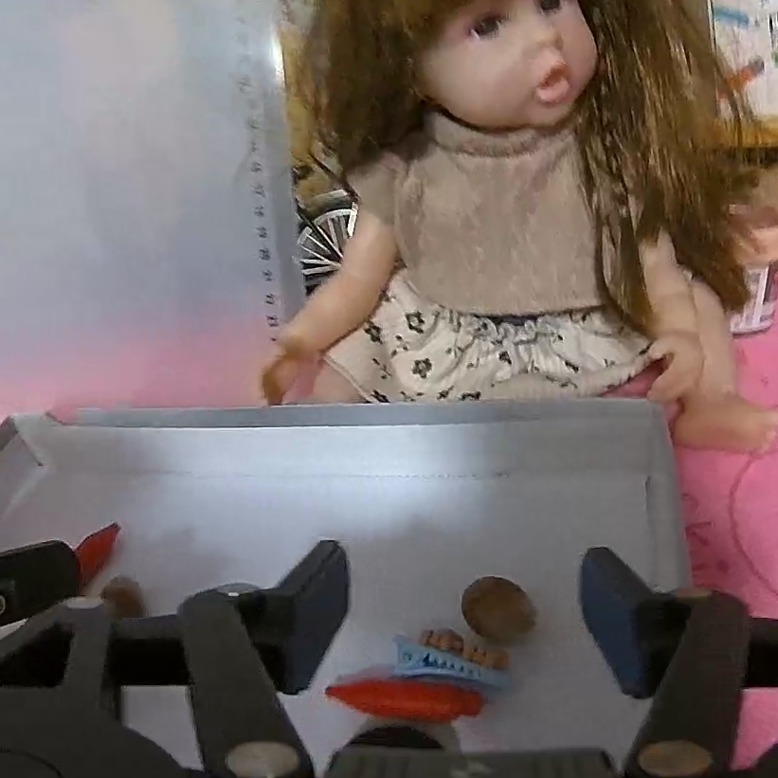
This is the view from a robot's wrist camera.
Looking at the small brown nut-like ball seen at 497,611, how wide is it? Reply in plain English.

About 0.9 inches.

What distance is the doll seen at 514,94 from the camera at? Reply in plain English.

Depth: 9.1 inches.

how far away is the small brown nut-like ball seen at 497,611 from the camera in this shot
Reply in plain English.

It's about 7.9 inches away.

